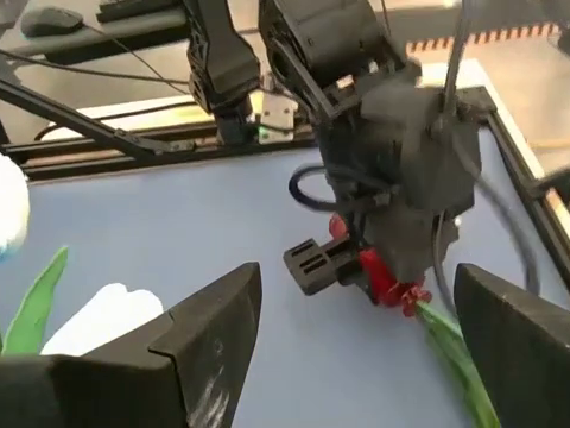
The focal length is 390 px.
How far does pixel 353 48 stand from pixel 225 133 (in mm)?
346

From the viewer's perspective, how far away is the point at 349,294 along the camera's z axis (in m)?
0.41

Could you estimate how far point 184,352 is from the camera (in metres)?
0.06

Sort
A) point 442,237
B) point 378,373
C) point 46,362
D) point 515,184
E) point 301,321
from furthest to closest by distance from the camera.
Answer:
1. point 515,184
2. point 301,321
3. point 378,373
4. point 442,237
5. point 46,362

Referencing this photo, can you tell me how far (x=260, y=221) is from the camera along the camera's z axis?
0.50m

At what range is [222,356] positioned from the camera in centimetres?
7.7

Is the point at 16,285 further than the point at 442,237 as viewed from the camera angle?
Yes

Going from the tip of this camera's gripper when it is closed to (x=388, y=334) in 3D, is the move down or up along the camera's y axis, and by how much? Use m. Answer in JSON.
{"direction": "down", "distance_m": 0.102}

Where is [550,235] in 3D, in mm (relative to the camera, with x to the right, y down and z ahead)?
(295, 24, 396)

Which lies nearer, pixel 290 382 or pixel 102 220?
pixel 290 382

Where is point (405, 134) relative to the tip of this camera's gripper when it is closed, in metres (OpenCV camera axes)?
(0.050, -0.066, 0.115)

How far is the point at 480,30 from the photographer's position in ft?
6.90

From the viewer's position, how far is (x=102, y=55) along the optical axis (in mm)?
790

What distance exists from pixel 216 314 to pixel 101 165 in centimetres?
60.2

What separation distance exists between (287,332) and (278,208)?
170 millimetres

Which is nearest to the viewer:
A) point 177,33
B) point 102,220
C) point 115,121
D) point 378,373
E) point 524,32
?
point 378,373

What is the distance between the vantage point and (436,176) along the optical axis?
22.1 cm

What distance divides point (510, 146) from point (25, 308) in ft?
1.72

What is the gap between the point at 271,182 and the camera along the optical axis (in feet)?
1.78

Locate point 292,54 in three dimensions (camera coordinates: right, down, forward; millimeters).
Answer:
(6, -104, 251)

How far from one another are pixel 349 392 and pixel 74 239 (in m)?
0.41

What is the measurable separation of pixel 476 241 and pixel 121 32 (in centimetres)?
74.3

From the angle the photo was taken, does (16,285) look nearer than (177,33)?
Yes

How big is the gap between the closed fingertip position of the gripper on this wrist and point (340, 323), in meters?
0.30

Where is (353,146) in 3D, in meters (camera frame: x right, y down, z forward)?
(0.048, -0.047, 0.264)

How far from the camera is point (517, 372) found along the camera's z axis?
0.236 feet

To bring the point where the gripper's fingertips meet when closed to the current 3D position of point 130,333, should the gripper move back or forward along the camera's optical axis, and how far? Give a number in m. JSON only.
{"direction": "back", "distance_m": 0.038}
